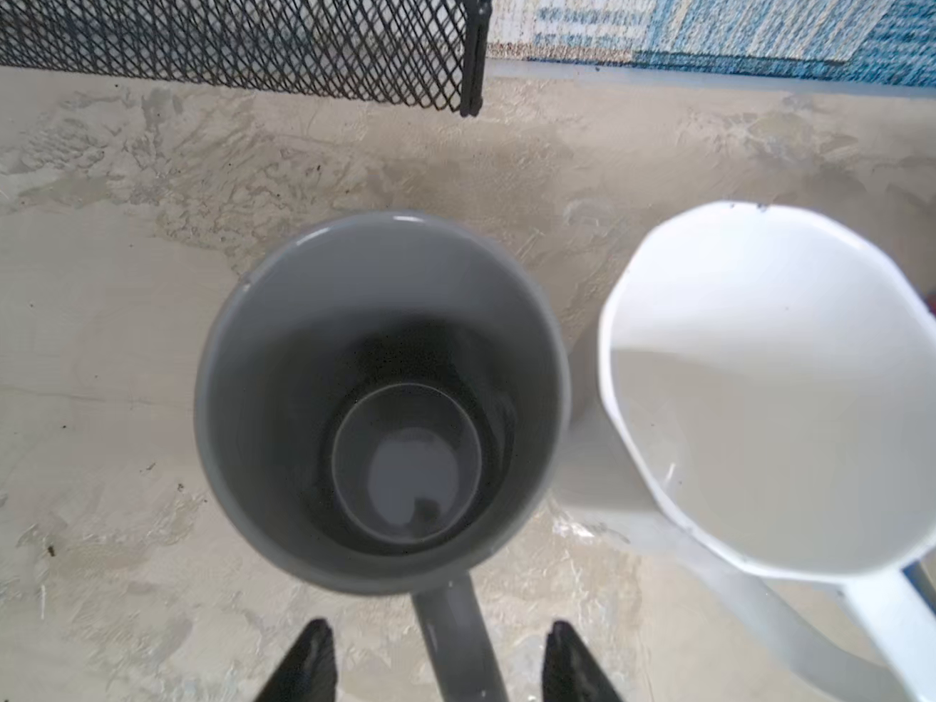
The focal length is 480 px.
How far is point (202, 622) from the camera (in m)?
0.19
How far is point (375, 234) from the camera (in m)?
0.11
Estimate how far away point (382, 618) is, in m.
0.19
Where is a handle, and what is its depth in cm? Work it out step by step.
Position in the image: (458, 645)
Edge pixels: (433, 669), (493, 650)
Size in pixels = √((493 − 433)² + (669 − 650)²) = 63 px
Actual size ≈ 1.3 cm
Depth = focal length × actual size ÷ size in pixels = 480 × 1.3 ÷ 63 = 9.9 cm
